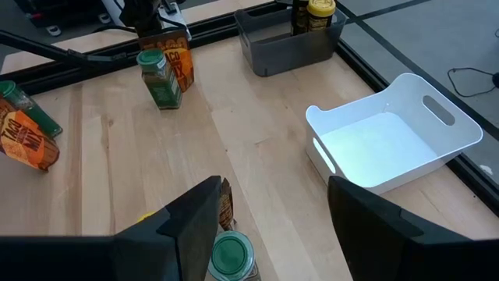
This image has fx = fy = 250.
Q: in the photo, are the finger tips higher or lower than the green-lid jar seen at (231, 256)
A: higher
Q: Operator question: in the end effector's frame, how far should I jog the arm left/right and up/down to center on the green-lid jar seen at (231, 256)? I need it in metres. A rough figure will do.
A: left: 0.03m / down: 0.12m
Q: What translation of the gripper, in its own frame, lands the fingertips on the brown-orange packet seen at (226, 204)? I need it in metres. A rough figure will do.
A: left: 0.04m / down: 0.10m / forward: 0.14m
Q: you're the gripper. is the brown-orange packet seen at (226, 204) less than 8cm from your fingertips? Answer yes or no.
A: no
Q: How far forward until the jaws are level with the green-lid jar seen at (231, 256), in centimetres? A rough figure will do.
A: 8cm
